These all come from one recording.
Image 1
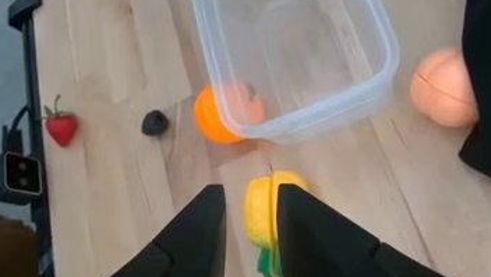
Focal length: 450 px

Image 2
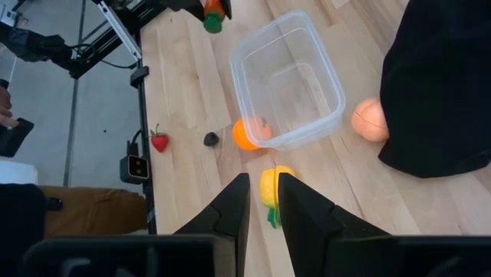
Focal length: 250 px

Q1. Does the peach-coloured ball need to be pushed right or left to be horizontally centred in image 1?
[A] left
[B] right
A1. [A] left

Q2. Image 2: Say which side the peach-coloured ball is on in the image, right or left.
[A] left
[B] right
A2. [B] right

